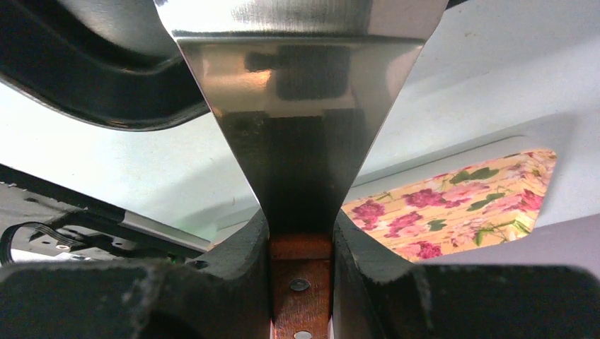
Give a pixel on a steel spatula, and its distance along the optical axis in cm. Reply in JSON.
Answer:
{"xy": [297, 106], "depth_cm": 7.0}

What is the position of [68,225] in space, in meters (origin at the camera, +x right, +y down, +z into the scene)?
(-0.197, 0.046, 0.253)

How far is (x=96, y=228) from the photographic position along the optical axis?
26.2cm

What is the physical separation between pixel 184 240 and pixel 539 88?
31.7 centimetres

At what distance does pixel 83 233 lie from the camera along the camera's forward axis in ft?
0.884

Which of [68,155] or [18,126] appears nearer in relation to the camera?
[18,126]

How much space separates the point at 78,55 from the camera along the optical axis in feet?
0.412

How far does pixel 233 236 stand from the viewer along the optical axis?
0.320 feet

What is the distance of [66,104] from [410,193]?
0.776 feet

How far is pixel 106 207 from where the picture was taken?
0.249 metres

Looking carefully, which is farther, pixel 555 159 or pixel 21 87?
pixel 555 159

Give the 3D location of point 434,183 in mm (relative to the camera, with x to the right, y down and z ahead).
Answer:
(108, 11, 248)

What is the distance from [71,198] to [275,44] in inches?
9.55

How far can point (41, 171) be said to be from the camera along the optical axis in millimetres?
198

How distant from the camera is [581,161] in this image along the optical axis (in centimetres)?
24.5

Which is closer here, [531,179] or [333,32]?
[333,32]

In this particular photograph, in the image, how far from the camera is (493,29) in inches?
5.37

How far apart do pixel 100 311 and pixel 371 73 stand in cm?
6.1
